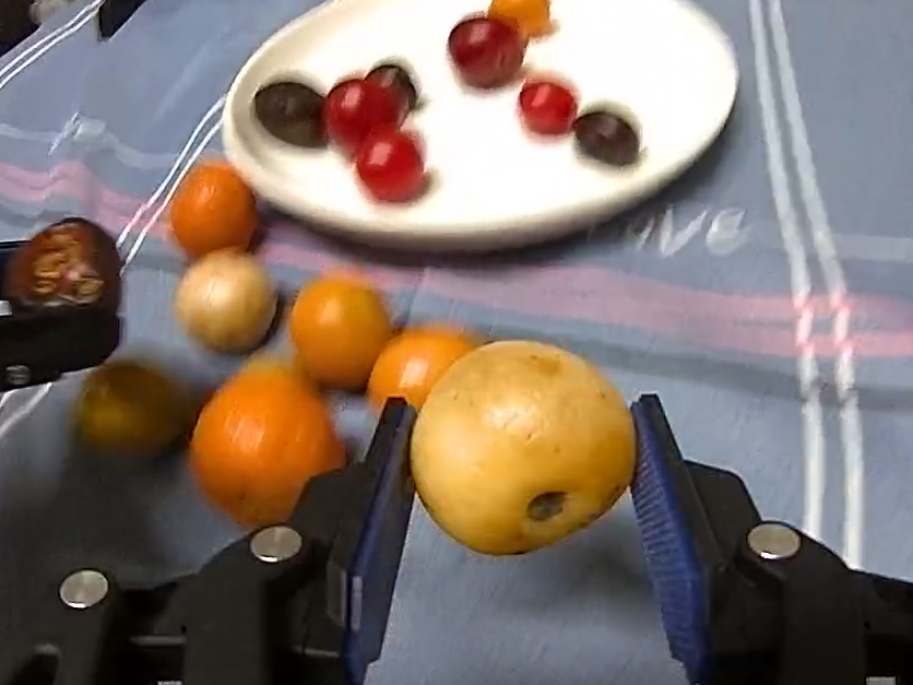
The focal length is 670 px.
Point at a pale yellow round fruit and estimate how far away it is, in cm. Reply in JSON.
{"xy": [521, 445], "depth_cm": 10.0}
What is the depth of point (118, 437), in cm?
18.5
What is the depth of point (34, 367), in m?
0.13
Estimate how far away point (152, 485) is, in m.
0.20
